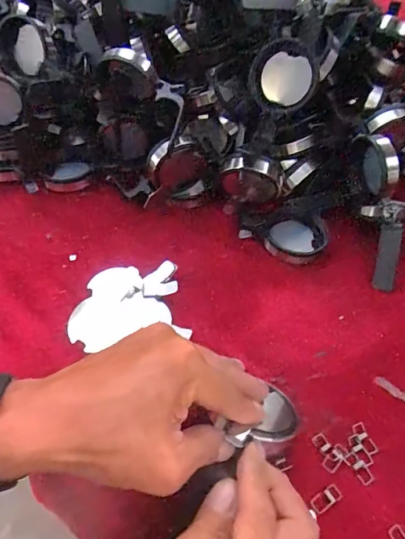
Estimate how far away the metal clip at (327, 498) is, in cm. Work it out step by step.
Opposite edges: (311, 509), (337, 488)
Actual span ≈ 2.4 cm
Span in the image = √((337 - 311)² + (509 - 488)²) = 33 px
Focal length ≈ 420 px
Depth = focal length × actual span / span in the image = 420 × 2.4 / 33 = 30.5 cm
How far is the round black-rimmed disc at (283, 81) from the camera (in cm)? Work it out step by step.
Opposite edges: (283, 38), (283, 114)
Actual span ≈ 8.0 cm
Span in the image = 114 - 38 = 76 px
Depth = focal length × actual span / span in the image = 420 × 8.0 / 76 = 44.2 cm
